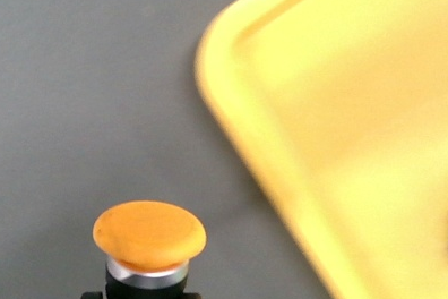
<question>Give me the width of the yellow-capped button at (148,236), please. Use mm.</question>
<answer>I'd estimate 38 mm.</answer>
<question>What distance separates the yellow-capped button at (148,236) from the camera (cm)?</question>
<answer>The camera is 14.7 cm from the yellow-capped button at (148,236).</answer>
